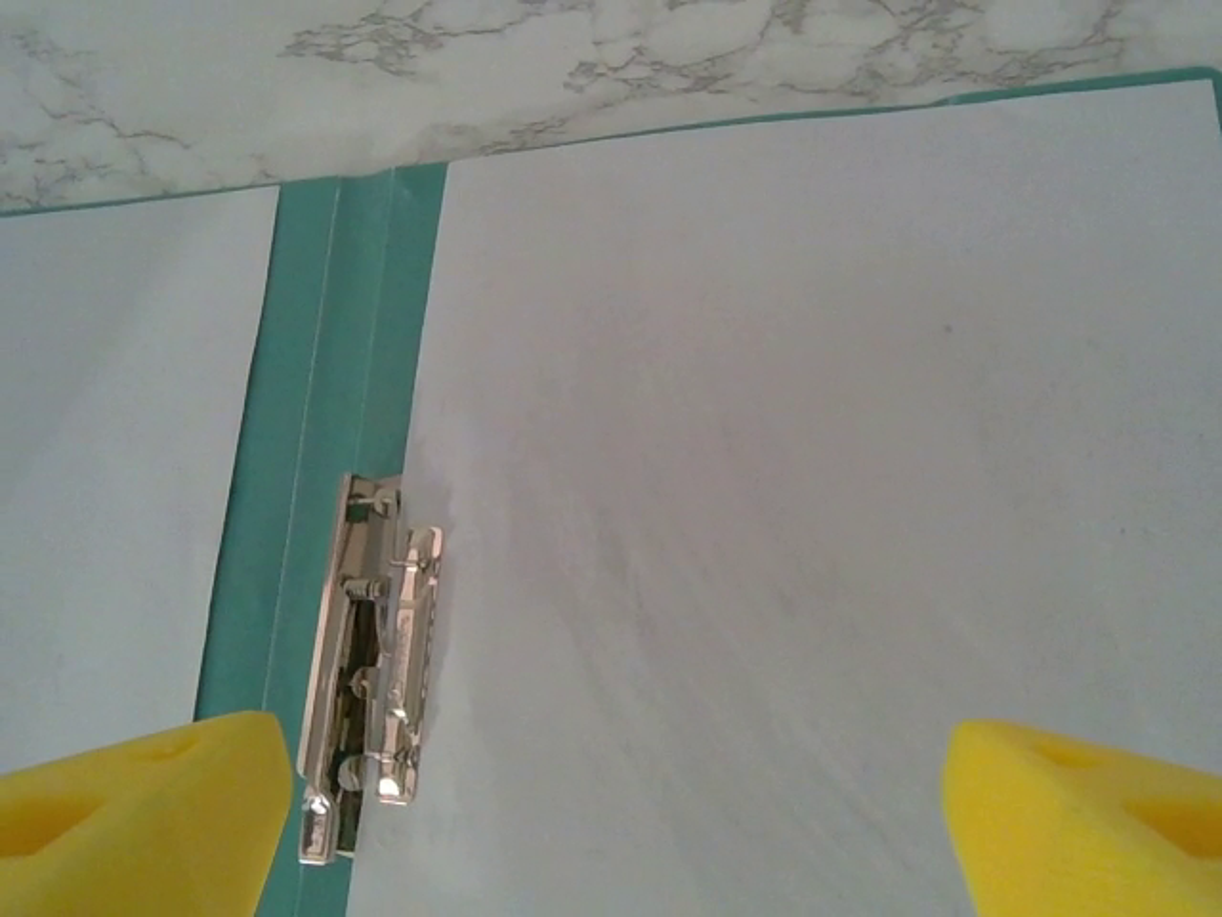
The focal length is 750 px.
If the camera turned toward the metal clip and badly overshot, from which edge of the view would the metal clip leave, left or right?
right
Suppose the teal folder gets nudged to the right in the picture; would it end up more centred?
yes
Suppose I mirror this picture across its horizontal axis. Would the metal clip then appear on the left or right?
left
